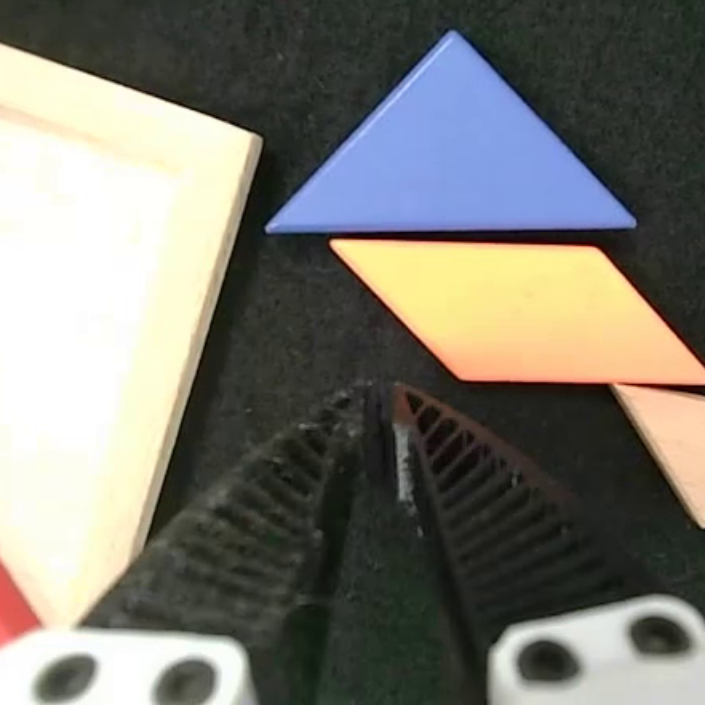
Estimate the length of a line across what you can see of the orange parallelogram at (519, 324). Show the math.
Actual size ≈ 2.6 cm
Edge pixels: (518, 380), (522, 243)
Size in the image = √((522 - 518)² + (380 - 243)²) = 137 px
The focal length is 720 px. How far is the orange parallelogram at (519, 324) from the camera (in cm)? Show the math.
Distance from the camera = focal length · actual size / size in the image = 720 · 2.6 / 137 = 13.7 cm
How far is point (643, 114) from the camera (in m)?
0.138
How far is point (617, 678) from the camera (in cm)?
7.2
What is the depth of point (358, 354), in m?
0.143
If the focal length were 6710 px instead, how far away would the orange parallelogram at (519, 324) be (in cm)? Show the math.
Distance from the camera = focal length · actual size / size in the image = 6710 · 2.6 / 137 = 127.3 cm
